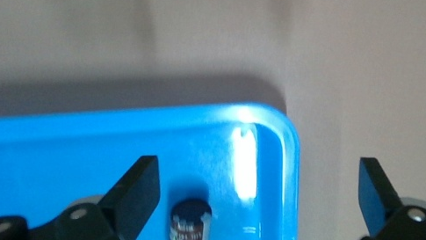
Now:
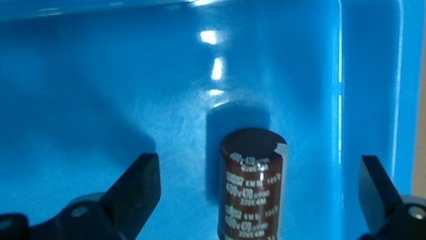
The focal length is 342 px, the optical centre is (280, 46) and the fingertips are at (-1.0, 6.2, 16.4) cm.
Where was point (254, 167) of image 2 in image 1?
[184, 226]
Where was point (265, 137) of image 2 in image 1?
[200, 206]
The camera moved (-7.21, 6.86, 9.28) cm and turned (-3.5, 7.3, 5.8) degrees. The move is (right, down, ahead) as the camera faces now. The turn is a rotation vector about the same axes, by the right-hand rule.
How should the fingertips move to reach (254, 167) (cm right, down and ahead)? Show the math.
Same point in image 1: (184, 226)
Lens distortion: small
With the camera's turn undone = (184, 226) rotated by (3.5, -7.3, -5.8) degrees = (157, 218)
Shift in x = 157 - 254 = -97 px
Pixels from centre = 157 - 280 = -123 px
Depth = (focal length · move right - pixels from centre · move ahead) / shift = (342 · (-7.21) - (-123) · 9.28) / (-97) = (-2465.82 - (-1141.44)) / (-97) = -1324.38 / (-97) = 13.7 cm
Right of the camera = (x - centre x) · depth / focal length = (254 - 280) · 13.7 / 342 = -1.0 cm
Down from the camera = (y - centre y) · depth / focal length = (167 - 46) · 13.7 / 342 = 4.8 cm
Offset = (right, down, depth) - fingertips = (-1.0, 4.8, 13.7) - (-1.0, 6.2, 16.4) = (0.0, -1.4, -2.7) cm
Is that point where the fingertips would close? maybe
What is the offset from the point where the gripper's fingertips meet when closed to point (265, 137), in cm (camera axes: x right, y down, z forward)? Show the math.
Same point in image 1: (200, 206)
Lens distortion: small
With the camera's turn undone = (200, 206) rotated by (3.5, -7.3, -5.8) degrees = (171, 196)
Shift in x = 171 - 265 = -94 px
Pixels from centre = 171 - 280 = -109 px
Depth = (focal length · move right - pixels from centre · move ahead) / shift = (342 · (-7.21) - (-109) · 9.28) / (-94) = (-2465.82 - (-1011.52)) / (-94) = -1454.3 / (-94) = 15.5 cm
Right of the camera = (x - centre x) · depth / focal length = (265 - 280) · 15.5 / 342 = -0.7 cm
Down from the camera = (y - centre y) · depth / focal length = (137 - 46) · 15.5 / 342 = 4.1 cm
Offset = (right, down, depth) - fingertips = (-0.7, 4.1, 15.5) - (-1.0, 6.2, 16.4) = (0.3, -2.1, -0.9) cm
Is that point where the fingertips would close? no
